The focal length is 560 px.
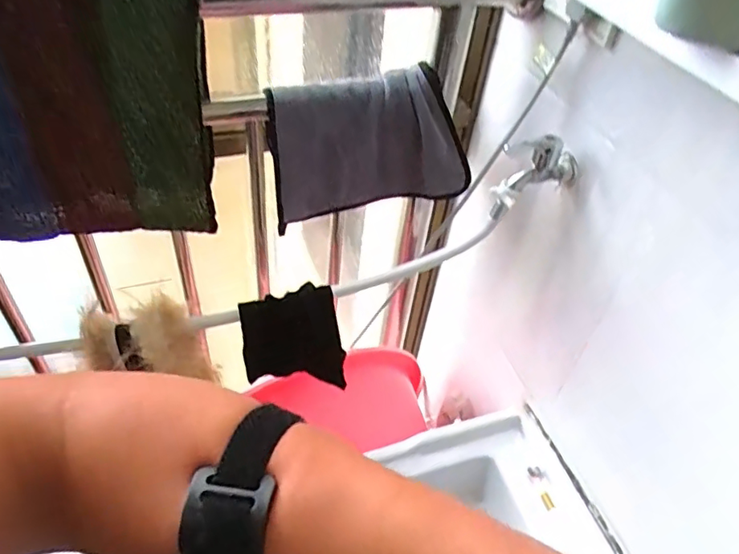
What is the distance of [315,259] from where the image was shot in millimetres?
1209

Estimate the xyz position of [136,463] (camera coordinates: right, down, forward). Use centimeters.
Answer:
(-9.8, 7.9, 23.5)

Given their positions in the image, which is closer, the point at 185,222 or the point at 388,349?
the point at 185,222

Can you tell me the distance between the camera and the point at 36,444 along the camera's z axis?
0.754 ft

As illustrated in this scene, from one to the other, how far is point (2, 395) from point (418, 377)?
96.3cm

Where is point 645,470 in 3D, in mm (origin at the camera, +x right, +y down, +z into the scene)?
(406, 285, 820)

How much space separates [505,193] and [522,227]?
34.2cm

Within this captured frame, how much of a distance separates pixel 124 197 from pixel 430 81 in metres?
0.394

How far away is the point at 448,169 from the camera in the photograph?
0.771 metres

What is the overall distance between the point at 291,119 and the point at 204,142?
113mm

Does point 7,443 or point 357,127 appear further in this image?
point 357,127

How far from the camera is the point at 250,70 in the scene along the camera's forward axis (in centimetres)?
71.4

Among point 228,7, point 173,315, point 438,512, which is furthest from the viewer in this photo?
point 173,315

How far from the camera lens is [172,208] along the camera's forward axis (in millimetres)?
659

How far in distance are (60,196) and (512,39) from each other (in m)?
0.608

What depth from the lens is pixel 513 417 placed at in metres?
0.827

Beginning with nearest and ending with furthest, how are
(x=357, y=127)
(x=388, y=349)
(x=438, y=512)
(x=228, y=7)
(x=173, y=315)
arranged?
(x=438, y=512)
(x=228, y=7)
(x=173, y=315)
(x=357, y=127)
(x=388, y=349)

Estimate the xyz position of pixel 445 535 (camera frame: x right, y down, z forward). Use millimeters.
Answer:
(29, 99, 213)

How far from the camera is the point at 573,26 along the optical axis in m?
0.577

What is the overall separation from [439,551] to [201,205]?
1.711 feet

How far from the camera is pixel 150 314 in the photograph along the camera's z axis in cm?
64.6

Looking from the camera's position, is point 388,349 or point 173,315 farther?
point 388,349

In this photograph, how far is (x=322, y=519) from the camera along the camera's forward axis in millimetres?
222
